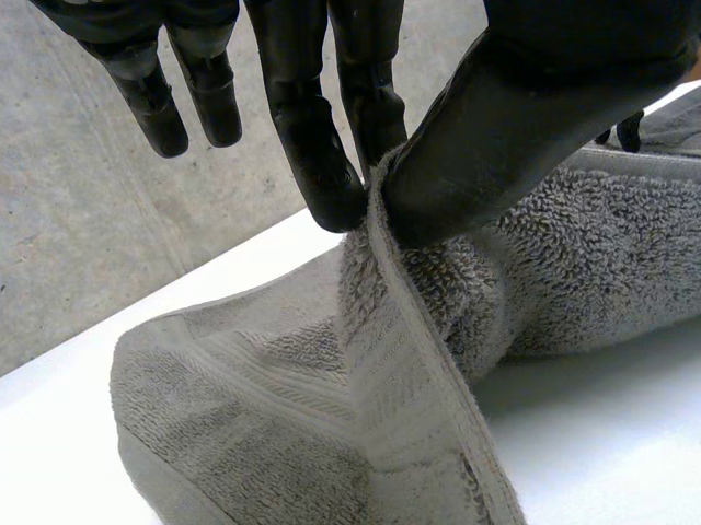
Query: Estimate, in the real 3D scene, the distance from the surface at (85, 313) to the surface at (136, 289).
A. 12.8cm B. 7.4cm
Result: B. 7.4cm
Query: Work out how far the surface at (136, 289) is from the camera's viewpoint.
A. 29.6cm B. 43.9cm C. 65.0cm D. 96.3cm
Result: C. 65.0cm
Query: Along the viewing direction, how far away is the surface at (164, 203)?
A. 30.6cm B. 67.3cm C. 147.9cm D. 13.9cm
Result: B. 67.3cm
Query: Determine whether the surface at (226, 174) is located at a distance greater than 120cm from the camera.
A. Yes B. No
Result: B. No
